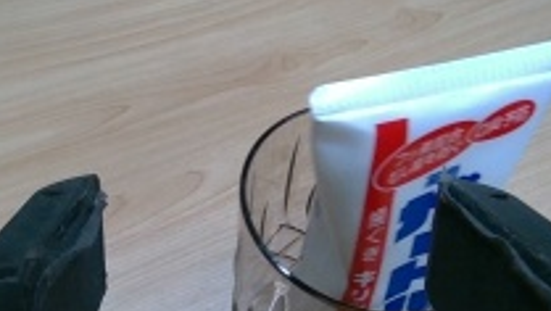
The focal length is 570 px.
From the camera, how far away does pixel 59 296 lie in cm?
7.3

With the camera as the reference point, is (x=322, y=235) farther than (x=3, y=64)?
No

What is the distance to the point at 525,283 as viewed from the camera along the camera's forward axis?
77 mm

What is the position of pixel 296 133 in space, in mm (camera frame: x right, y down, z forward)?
(6, -7, 187)

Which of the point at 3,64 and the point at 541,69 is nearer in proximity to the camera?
the point at 541,69

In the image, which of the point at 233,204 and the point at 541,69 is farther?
the point at 233,204

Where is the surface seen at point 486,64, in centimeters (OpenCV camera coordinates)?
(4.1, -1.8, 12.0)

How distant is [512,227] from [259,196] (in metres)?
0.103

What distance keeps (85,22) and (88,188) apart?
12.07 inches

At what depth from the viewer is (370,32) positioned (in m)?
0.392

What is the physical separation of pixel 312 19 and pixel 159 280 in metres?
0.219

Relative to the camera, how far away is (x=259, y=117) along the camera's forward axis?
0.327 meters

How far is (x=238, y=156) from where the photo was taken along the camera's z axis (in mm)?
306

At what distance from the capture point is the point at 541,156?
33.1cm

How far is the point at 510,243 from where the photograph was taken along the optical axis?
0.083 meters

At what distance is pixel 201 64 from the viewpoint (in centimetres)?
35.3

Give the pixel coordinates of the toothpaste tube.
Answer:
[431, 185]

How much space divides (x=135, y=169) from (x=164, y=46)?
0.338 ft
